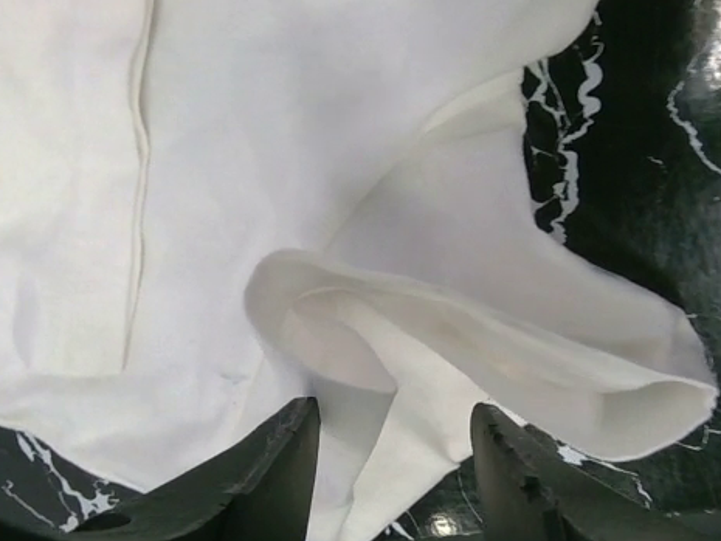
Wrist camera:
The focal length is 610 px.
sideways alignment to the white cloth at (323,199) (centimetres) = 2.4 to the left
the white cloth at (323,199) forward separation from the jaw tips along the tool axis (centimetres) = 7.7
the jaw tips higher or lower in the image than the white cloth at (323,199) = lower
